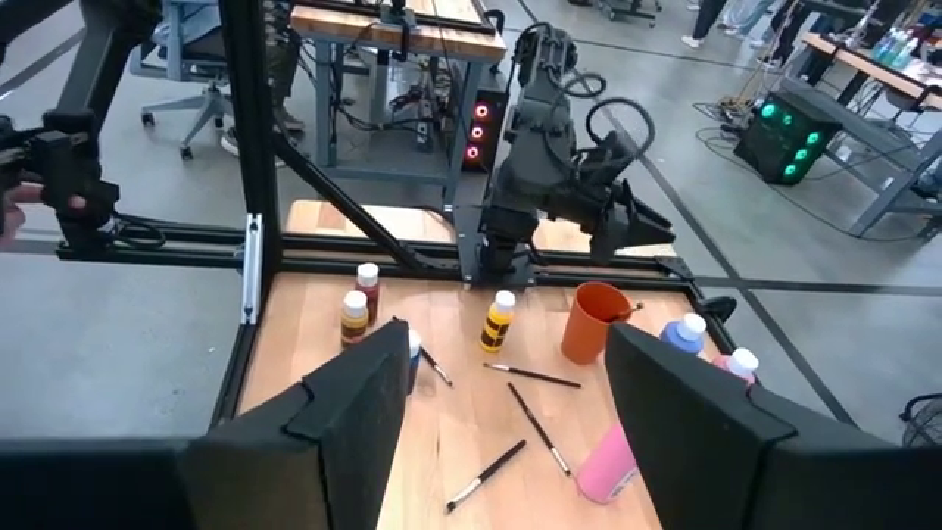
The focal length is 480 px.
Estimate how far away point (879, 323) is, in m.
2.36
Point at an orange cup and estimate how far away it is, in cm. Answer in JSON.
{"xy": [599, 308], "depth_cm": 70.1}
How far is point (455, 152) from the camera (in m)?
2.10
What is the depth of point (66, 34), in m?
3.02
